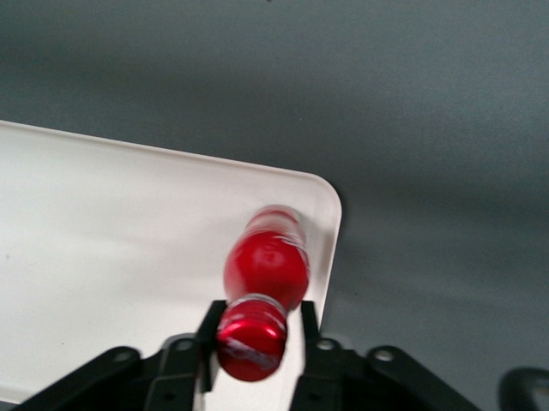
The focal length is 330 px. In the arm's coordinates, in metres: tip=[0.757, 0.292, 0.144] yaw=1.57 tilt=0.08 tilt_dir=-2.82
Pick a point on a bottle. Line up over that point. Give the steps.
Bottle: at (267, 266)
Going straight down, the gripper lands at: (257, 319)
Error right in the picture ~ 0.003 m
Error up in the picture ~ 0.019 m
Picture right, in the arm's axes = (cos(yaw), sin(yaw)) = (cos(1.57), sin(1.57)) = (0.001, 1.000)
Picture up, in the arm's axes = (-sin(yaw), cos(yaw)) = (-1.000, 0.001)
Move = error right * picture right + error up * picture up = 0.003 * (0.001, 1.000) + 0.019 * (-1.000, 0.001) = (-0.019, 0.003) m
Goal = tip + move = (0.757, 0.292) + (-0.019, 0.003) = (0.738, 0.295) m
Distance to move = sqrt((-0.019)**2 + 0.003**2) = 0.019 m
Lined up before moving (within 0.02 m)? 0.019 < 0.02, so yes
